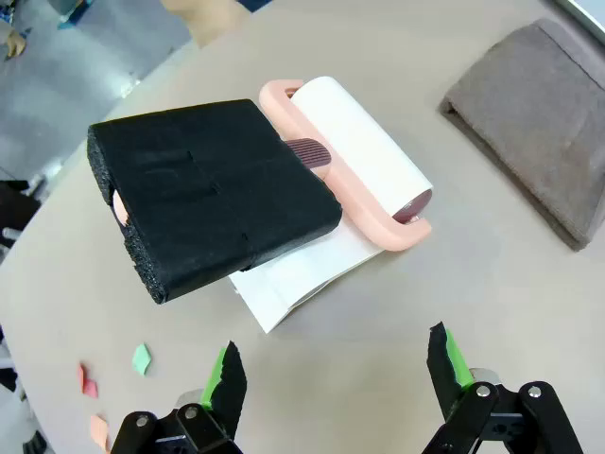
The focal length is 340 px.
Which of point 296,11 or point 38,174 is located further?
point 38,174

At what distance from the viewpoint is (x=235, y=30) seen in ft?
0.979

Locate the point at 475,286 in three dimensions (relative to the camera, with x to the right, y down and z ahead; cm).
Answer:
(12.2, 3.8, 22.1)

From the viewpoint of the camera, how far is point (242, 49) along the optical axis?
29.2 cm

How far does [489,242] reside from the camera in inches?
8.80

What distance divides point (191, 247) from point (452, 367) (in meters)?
0.095

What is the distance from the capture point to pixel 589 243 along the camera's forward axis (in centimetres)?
20.5

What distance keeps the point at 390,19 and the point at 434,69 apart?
0.068 metres

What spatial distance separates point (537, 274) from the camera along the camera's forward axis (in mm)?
212

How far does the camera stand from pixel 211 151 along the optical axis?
0.137m

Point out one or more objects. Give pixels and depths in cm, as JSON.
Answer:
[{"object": "green paper scrap", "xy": [140, 357], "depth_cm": 25.7}, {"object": "black foam block", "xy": [213, 194], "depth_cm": 12.6}, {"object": "white sheet", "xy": [285, 285], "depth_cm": 15.4}]

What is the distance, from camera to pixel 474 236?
22.6 cm

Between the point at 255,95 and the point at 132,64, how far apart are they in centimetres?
156.7

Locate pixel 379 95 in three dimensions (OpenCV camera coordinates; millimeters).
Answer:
(62, -111, 258)

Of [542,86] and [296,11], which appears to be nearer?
[542,86]

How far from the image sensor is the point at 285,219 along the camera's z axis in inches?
5.27

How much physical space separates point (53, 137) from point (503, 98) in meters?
1.969

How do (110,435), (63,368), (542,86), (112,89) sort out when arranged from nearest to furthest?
(542,86), (110,435), (63,368), (112,89)
